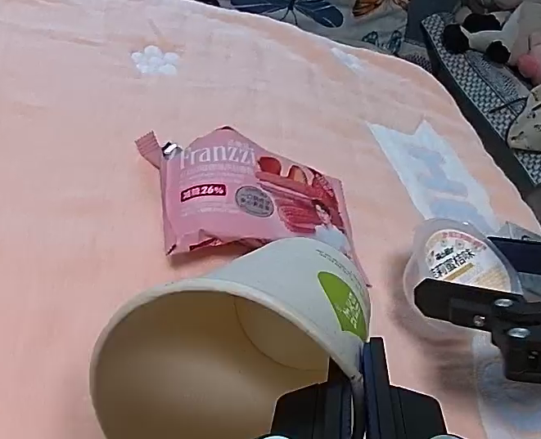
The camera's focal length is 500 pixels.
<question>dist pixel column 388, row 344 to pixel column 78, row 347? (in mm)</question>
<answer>Approx. 153 mm.</answer>
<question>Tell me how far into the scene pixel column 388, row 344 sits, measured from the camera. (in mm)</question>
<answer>Approx. 253 mm.</answer>
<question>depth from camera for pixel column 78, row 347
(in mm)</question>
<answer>Approx. 196 mm.</answer>
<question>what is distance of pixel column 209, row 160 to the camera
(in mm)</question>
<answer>Approx. 249 mm.</answer>
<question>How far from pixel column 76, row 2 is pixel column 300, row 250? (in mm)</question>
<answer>Approx. 373 mm.</answer>
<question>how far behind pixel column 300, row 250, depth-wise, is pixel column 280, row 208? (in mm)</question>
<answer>Approx. 100 mm.</answer>
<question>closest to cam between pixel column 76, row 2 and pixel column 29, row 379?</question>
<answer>Pixel column 29, row 379.</answer>
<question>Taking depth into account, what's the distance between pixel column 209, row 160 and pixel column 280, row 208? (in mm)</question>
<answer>Approx. 42 mm.</answer>
